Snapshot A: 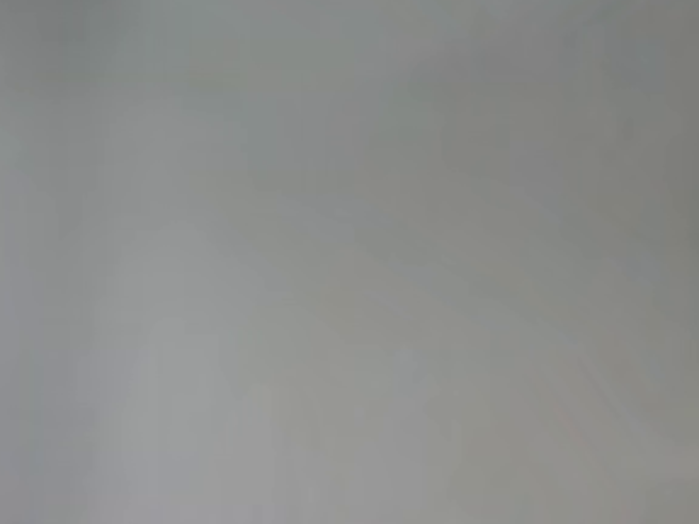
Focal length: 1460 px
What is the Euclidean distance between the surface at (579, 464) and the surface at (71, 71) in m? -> roughly 0.110 meters
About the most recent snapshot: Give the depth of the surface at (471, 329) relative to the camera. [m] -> roughly 0.241 meters
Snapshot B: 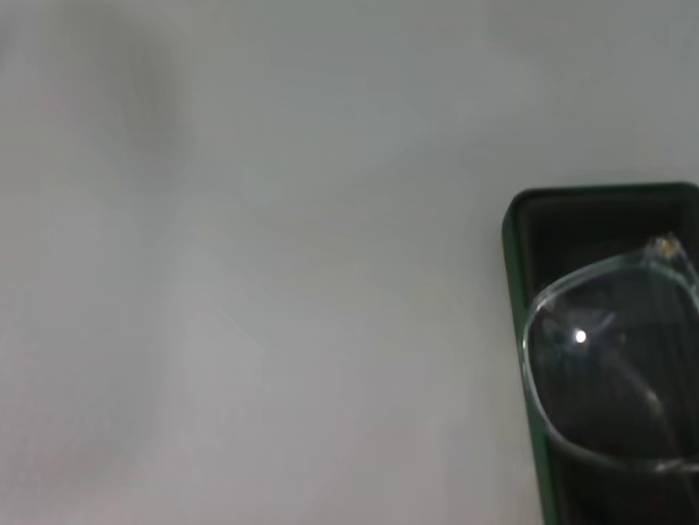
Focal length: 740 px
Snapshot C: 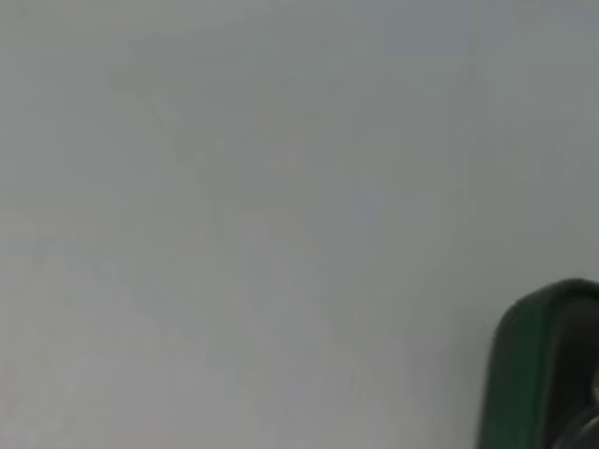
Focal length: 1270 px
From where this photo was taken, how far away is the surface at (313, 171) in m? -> roughly 0.227 meters
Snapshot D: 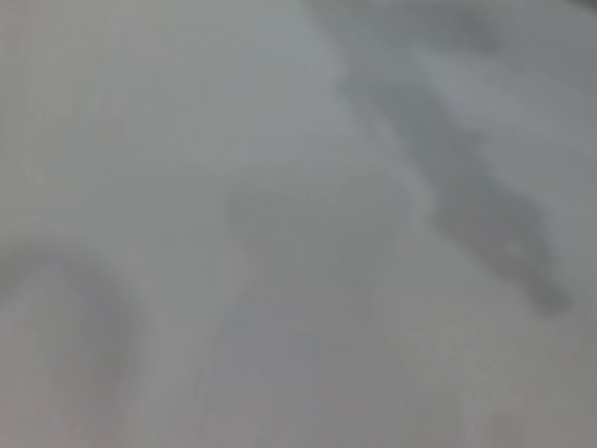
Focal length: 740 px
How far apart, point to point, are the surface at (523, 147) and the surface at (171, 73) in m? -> roughly 0.268 meters
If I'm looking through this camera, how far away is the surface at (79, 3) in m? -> roughly 0.433 meters
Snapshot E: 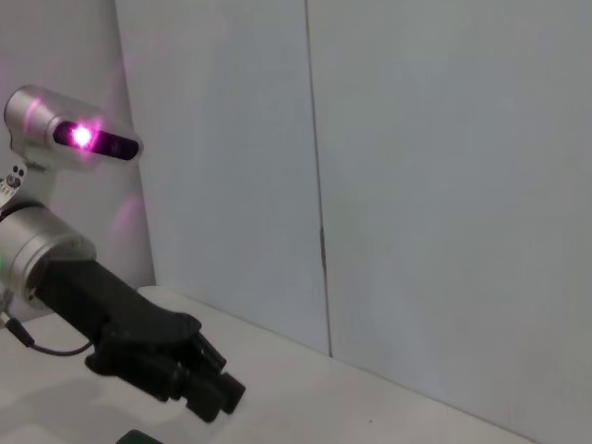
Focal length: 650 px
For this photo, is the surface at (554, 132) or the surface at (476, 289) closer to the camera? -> the surface at (554, 132)
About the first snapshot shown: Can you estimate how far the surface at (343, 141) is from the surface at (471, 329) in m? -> roughly 0.040 meters
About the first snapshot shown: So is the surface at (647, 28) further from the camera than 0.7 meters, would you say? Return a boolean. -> false
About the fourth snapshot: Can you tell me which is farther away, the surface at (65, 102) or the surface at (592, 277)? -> the surface at (592, 277)
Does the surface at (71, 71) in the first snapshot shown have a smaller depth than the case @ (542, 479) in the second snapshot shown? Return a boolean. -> false
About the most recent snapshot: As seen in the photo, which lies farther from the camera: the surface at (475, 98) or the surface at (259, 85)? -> the surface at (259, 85)
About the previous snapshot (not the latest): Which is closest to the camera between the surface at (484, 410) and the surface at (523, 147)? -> the surface at (484, 410)
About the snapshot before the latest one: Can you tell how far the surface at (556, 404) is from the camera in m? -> roughly 0.417 meters
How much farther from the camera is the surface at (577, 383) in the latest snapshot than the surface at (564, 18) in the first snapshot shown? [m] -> 0.272 meters
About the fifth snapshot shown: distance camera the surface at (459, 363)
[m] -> roughly 0.623 meters
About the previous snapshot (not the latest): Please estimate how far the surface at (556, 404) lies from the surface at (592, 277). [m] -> roughly 0.115 meters
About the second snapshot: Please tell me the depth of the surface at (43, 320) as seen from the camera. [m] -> roughly 0.243 meters
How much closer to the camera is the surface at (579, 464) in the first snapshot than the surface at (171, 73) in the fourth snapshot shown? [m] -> 0.200 meters
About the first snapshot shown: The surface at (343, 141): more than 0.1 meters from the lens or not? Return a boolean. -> true
